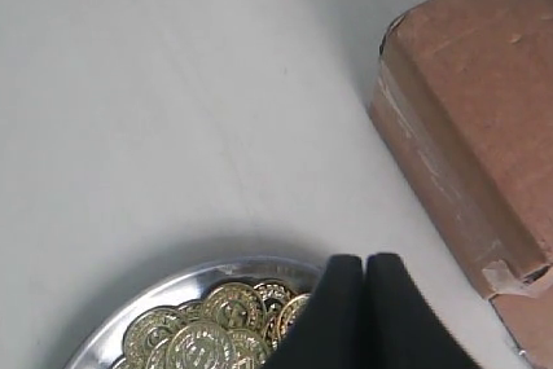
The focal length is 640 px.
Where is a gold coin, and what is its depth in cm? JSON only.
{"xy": [233, 304], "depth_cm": 33.8}
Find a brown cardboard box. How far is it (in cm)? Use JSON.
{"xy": [535, 172], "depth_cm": 27.9}
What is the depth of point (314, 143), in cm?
38.8
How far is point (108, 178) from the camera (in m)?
0.366
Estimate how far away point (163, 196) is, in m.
0.365
